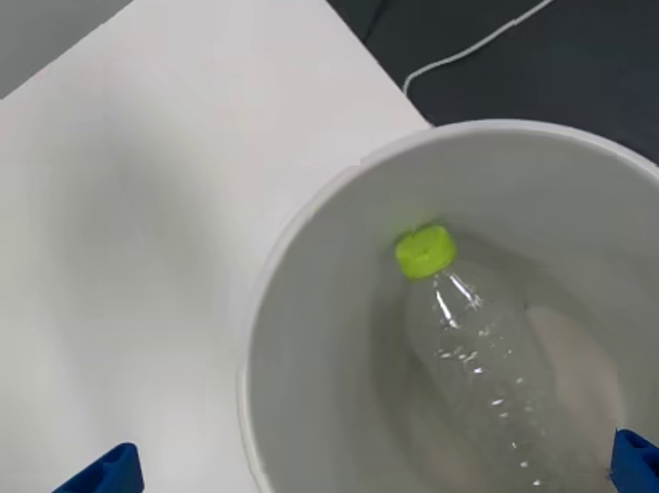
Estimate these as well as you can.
Planning a pinch grasp: is the lime-green cap seen at [425, 252] narrower than the 1.4cm finger gap? (yes/no)
Answer:
no
How long would a straight line from the bottle seen at [481, 349] to the lime-green cap seen at [425, 252] be (centimetres)?
Answer:
6.1cm
How far from the camera would you say the bottle seen at [481, 349] is (centimetres)?
Answer:
34.3cm
